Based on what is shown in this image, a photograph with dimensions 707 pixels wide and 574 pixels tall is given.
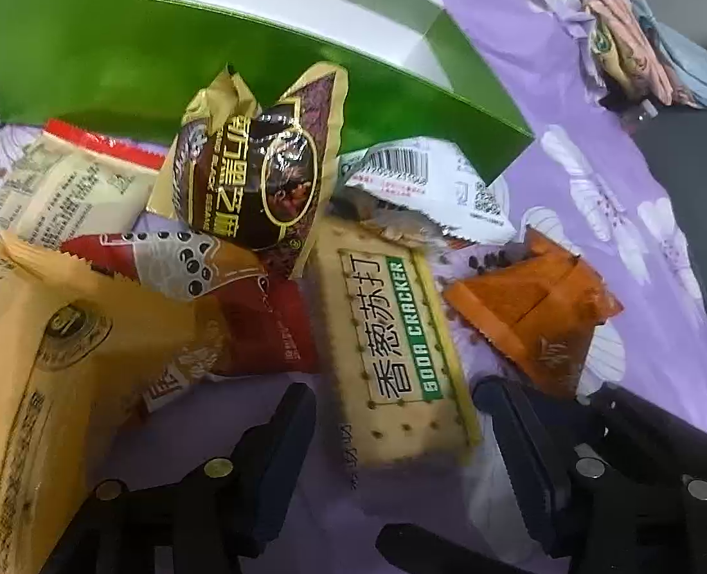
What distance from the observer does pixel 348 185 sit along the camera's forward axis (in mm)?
124

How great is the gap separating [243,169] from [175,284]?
42mm

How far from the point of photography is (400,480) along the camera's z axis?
12.6cm

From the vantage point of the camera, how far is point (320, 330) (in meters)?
0.134

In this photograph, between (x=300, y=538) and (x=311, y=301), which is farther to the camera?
(x=311, y=301)

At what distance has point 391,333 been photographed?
14.0cm

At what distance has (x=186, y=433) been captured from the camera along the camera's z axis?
10.6cm

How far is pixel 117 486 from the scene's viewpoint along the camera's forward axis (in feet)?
0.224

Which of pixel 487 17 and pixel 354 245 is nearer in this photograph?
pixel 354 245

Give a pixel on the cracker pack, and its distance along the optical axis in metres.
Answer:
[402, 351], 0.137 metres

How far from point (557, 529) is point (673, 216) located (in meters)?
0.764

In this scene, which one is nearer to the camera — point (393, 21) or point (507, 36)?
point (393, 21)

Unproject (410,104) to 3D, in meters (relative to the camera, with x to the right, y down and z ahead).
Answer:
(0.022, -0.077, 0.154)

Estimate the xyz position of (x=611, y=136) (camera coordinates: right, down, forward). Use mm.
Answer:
(487, -295, 603)

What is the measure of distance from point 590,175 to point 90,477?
23.10 inches

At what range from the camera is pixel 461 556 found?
79mm

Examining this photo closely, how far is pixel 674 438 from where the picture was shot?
11.3 cm

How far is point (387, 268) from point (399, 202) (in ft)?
0.110
